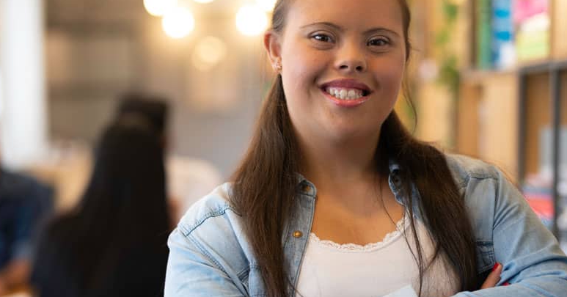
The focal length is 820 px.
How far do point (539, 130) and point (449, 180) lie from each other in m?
1.56

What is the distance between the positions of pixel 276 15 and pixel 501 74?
1815 mm

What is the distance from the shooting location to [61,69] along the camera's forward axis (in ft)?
33.4

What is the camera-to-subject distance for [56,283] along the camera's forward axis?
229 cm

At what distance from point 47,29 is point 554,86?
874 centimetres

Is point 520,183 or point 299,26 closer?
point 299,26

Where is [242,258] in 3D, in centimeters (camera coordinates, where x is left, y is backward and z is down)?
(6, -123, 17)

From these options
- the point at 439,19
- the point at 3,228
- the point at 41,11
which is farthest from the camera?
the point at 41,11

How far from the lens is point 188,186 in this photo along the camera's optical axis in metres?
4.47

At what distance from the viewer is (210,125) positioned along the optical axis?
10.8 metres

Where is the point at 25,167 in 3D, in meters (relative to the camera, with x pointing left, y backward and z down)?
(1.79, -5.66, 0.13)

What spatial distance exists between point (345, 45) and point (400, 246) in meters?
0.31

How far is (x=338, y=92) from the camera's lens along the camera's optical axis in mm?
1225

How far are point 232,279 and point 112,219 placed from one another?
117cm

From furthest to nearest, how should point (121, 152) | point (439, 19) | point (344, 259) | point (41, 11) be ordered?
1. point (41, 11)
2. point (439, 19)
3. point (121, 152)
4. point (344, 259)

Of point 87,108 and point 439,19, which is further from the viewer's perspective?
point 87,108

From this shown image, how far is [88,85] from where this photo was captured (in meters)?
10.3

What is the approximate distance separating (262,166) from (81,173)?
13.6 ft

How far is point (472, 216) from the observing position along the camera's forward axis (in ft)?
4.22

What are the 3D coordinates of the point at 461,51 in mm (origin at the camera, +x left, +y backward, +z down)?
(-826, -3827, -450)

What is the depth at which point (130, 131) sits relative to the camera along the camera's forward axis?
2387 mm

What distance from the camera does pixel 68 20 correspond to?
33.5ft
